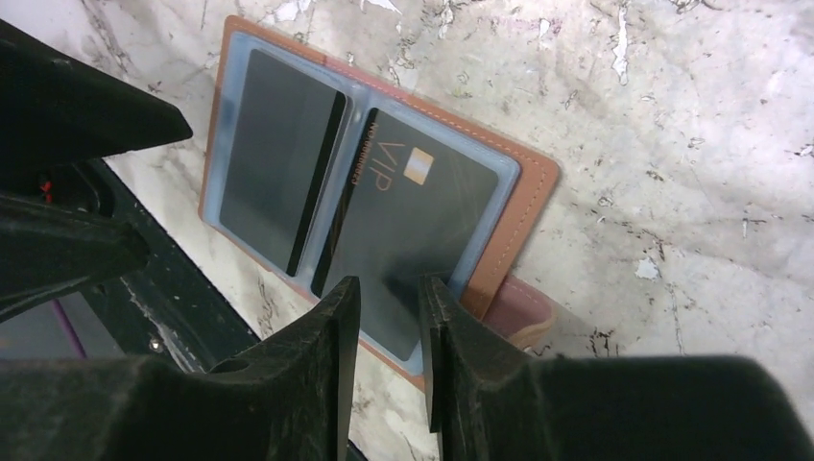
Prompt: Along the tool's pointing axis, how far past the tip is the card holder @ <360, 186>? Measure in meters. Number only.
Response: 0.034

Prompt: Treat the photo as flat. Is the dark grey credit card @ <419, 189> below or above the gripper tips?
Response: above

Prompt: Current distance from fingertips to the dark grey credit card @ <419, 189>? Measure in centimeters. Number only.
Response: 3.5

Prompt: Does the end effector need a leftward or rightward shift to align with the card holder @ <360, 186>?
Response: left

